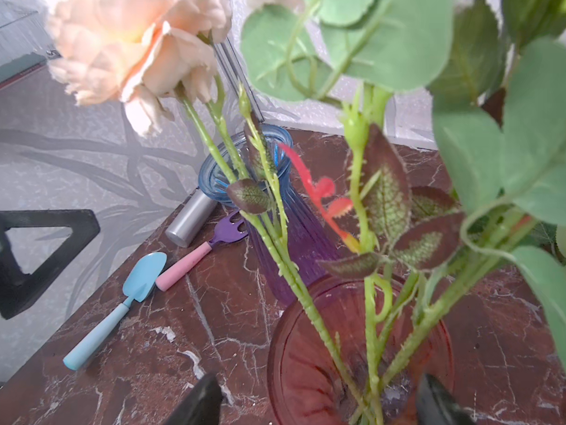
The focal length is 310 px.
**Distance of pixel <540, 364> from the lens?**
296 mm

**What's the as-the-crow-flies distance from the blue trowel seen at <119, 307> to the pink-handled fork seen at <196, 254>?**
146 mm

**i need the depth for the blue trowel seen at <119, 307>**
561 mm

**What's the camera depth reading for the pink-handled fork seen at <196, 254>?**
570 mm

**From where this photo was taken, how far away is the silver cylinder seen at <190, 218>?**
611 mm

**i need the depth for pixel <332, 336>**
205 mm

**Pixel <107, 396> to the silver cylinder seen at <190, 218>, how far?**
278 mm

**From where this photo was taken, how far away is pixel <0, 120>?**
540 mm

